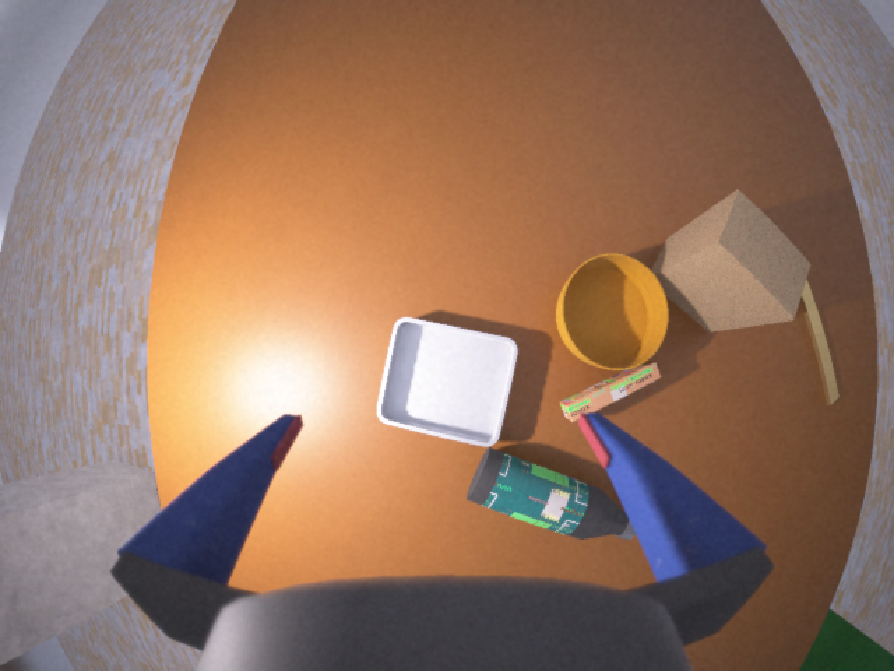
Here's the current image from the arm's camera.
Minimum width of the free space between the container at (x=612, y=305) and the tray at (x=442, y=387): 0.045 m
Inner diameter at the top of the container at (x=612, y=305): 0.106 m
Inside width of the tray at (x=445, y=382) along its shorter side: 0.098 m
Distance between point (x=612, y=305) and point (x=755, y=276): 0.158 m
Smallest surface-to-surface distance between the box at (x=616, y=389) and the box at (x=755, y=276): 0.075 m
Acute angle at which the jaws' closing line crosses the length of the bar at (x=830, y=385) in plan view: 66 degrees
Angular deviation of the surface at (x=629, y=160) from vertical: 90 degrees
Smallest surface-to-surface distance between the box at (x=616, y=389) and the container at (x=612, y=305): 0.007 m
